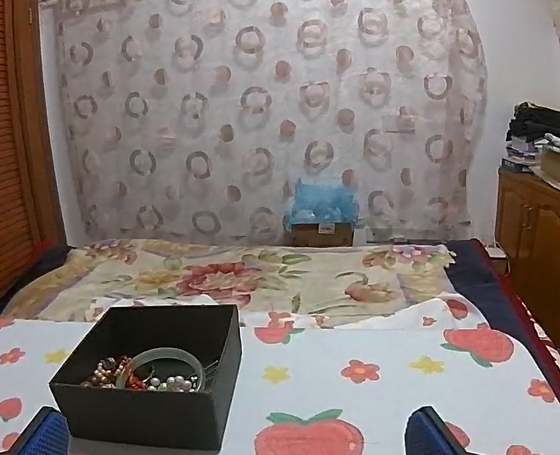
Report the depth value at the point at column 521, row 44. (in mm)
1865 millimeters
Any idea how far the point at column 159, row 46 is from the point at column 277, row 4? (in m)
0.662 meters
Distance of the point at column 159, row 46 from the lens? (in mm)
2048 millimeters
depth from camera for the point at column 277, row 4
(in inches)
77.3 inches
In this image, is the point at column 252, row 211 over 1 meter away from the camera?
yep
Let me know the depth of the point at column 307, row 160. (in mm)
2188 millimeters
